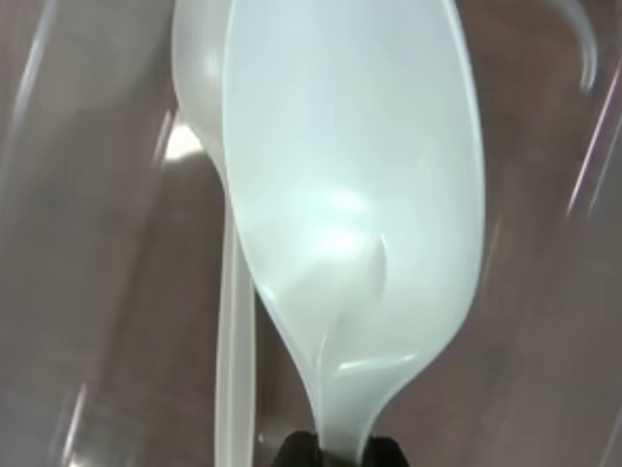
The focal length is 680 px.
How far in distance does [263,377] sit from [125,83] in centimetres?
9.1

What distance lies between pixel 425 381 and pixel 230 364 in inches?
2.18

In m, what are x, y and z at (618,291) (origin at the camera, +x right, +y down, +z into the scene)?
(0.083, 0.016, 0.181)

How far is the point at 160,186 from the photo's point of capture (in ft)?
0.64

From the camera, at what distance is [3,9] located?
194 millimetres

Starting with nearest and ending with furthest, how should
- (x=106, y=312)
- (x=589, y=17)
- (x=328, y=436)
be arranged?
1. (x=328, y=436)
2. (x=589, y=17)
3. (x=106, y=312)

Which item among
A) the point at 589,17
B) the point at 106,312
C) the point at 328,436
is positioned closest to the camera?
the point at 328,436

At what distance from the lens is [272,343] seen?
7.62 inches

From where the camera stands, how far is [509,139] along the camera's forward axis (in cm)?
18.0

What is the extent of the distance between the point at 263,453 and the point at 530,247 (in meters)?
0.10

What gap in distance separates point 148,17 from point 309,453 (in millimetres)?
143

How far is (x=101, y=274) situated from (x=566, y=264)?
13.0 cm

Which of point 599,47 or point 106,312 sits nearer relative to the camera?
point 599,47

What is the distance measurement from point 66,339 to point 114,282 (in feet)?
0.07

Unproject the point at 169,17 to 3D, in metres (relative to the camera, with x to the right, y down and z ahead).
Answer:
(-0.039, -0.060, 0.189)

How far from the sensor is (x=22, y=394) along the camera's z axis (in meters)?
0.20

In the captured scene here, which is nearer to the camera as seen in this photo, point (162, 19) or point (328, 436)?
point (328, 436)

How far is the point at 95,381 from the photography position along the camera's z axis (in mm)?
201

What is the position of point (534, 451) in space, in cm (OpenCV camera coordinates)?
(6.2, 6.0, 18.7)

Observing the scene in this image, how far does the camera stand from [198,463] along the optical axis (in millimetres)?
200

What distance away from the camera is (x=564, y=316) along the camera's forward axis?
0.601 ft

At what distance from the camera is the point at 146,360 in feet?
0.65
